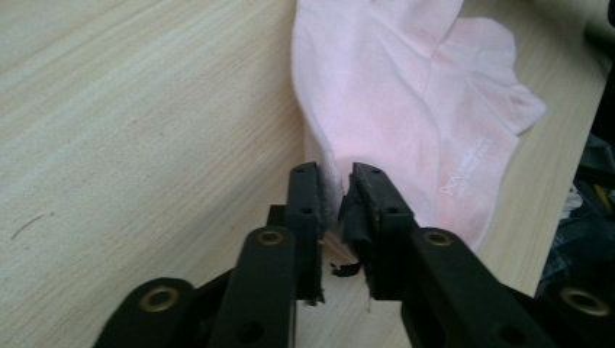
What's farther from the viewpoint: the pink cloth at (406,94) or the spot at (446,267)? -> pink cloth at (406,94)
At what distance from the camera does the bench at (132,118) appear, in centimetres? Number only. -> 11.5
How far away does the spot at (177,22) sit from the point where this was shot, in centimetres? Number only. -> 13.3
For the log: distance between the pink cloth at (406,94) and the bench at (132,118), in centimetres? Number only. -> 11.5
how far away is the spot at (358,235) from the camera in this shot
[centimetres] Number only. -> 8.1
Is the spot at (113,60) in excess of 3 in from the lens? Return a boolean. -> true
